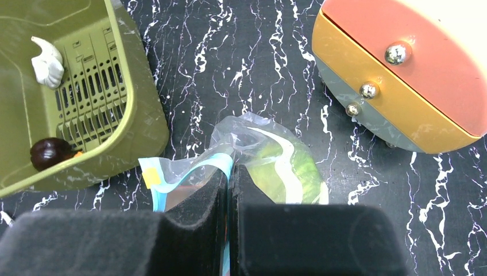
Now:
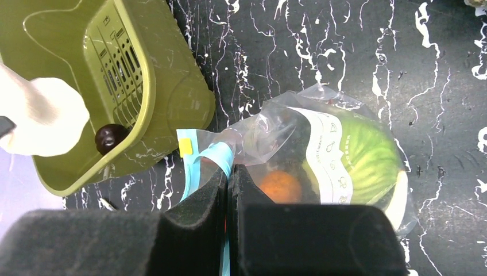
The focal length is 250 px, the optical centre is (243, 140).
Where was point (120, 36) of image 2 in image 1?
[88, 61]
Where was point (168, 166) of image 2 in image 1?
[102, 186]
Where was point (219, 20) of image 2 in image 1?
[186, 73]
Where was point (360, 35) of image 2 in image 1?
[287, 114]
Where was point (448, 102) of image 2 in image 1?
[334, 171]
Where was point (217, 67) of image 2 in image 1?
[175, 109]
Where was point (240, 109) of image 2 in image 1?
[188, 147]
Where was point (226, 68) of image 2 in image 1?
[183, 111]
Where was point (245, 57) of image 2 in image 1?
[201, 107]
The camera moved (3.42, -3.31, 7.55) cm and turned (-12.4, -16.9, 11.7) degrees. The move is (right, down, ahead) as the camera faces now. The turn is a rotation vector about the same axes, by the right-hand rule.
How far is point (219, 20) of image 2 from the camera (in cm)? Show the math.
Match in image 1: (186, 73)
Lens distortion: small
With the camera's turn undone = (186, 73) rotated by (12.4, 16.9, -11.7) degrees = (240, 20)
Disparity in x = 240 - 219 = 21 px
Pixels from centre = 240 - 243 = -3 px
Depth = (focal length × move right - pixels from centre × move ahead) / disparity = (250 × 3.42 - (-3) × 7.55) / 21 = (855 - (-22.65)) / 21 = 877.65 / 21 = 41.8 cm
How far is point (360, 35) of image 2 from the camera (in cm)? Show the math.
Match in image 1: (287, 114)
Lens distortion: small
With the camera's turn undone = (287, 114) rotated by (12.4, 16.9, -11.7) degrees = (361, 33)
Disparity in y = 33 - 35 = -2 px, too small to triangulate
Depth by eye ≈ 31.8 cm
